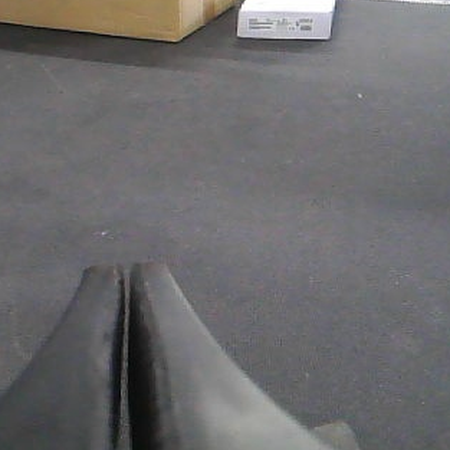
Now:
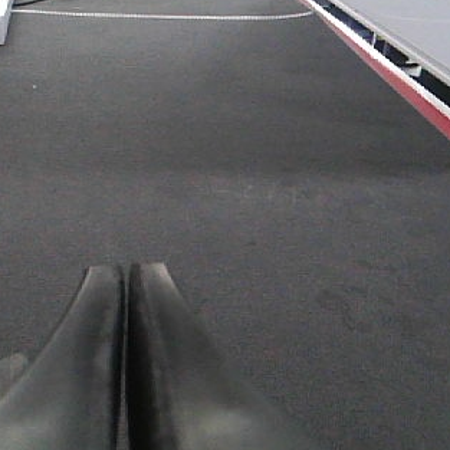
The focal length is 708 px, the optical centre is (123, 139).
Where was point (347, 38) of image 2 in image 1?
out of view
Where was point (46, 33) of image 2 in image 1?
[374, 26]
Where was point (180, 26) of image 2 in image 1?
out of view
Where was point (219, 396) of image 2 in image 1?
on the gripper
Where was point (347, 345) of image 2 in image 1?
out of view
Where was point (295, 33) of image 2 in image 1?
out of view
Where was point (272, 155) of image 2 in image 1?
out of view
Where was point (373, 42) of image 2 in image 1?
out of view
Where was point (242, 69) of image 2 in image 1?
out of view
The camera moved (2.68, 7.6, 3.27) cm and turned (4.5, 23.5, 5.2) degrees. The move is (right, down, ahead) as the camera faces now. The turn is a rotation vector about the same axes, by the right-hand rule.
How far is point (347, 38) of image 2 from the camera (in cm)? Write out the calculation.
Same point in image 1: out of view, so can't triangulate
Depth: about 117.5 cm
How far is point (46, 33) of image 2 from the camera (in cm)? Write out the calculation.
Same point in image 1: (374, 26)
Lens distortion: small
Corrected for the turn = (374, 26) rotated by (-4.5, -23.5, -5.2) degrees = (65, 80)
Parallax in y = 80 - 33 = 47 px
Pixels from centre = 80 - 139 = -59 px
Depth = (focal length * move down - pixels from centre * move ahead) / parallax = (708 * 7.6 - (-59) * 3.27) / 47 = (5380.8 - (-192.93)) / 47 = 5573.73 / 47 = 118.6 cm
